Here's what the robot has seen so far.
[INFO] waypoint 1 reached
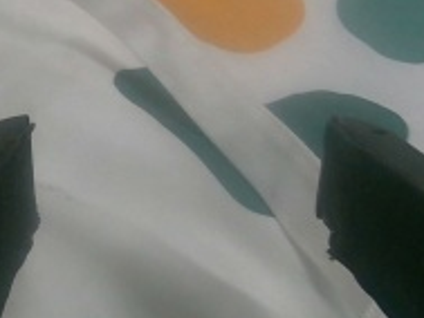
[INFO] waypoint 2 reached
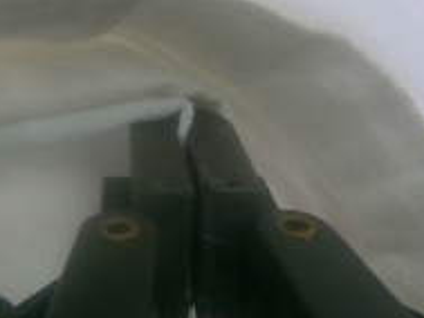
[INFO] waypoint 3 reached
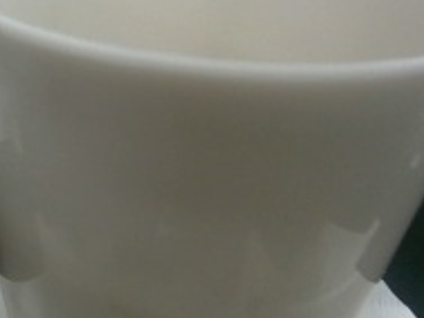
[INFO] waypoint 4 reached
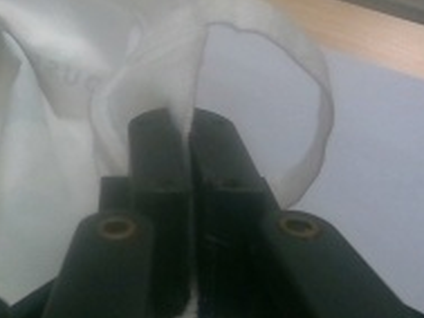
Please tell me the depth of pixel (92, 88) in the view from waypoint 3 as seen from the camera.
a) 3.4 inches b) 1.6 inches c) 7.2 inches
b) 1.6 inches

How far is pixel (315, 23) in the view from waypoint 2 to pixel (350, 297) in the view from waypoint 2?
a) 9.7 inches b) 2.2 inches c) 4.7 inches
c) 4.7 inches

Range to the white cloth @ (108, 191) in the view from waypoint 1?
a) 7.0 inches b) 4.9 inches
a) 7.0 inches

